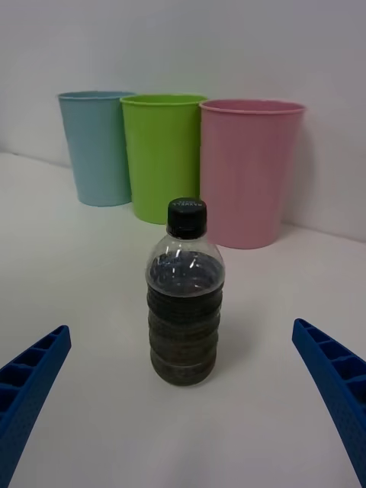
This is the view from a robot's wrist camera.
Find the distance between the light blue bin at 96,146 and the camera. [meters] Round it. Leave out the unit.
0.61
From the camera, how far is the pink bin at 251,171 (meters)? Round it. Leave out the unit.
0.45
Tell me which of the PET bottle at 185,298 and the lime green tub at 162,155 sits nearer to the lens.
PET bottle
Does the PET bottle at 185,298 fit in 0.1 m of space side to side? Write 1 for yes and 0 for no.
1
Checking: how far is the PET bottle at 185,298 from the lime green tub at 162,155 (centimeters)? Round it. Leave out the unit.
36
